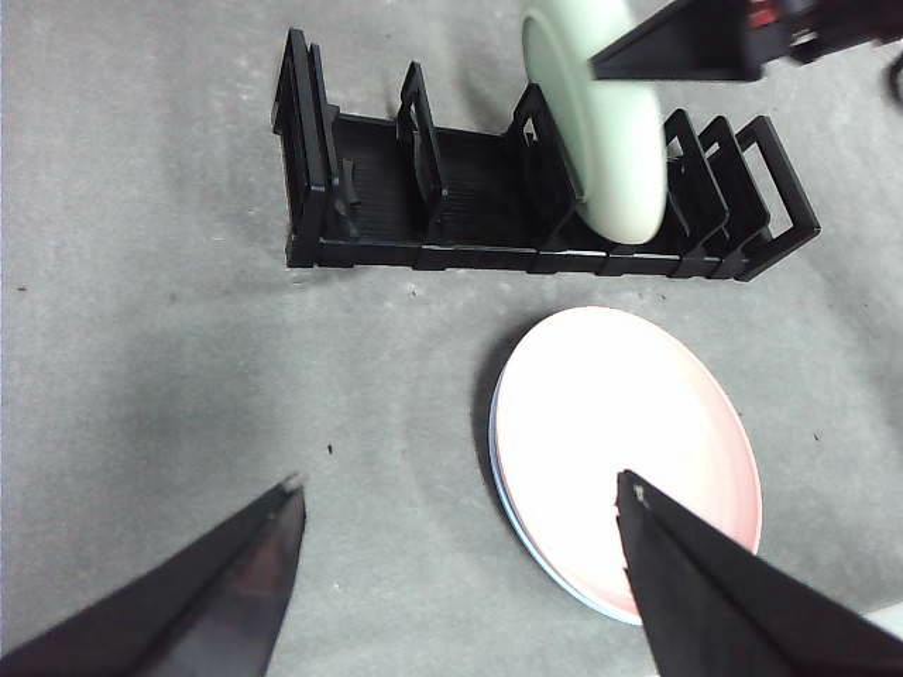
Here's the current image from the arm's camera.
How far ahead of the fingertips, along the approach axis, is the pink plate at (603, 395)? Use inches. Answer: approx. 11.9 inches
how to center the jaws on the rack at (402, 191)? left or right, up or down, how much
Use inches. Answer: left 1.7 inches, then up 0.4 inches
The rack — depth? Use inches. Answer: approx. 17.9 inches
Relative to the TCP, is the pink plate off to the right? Return a boolean. Answer: true
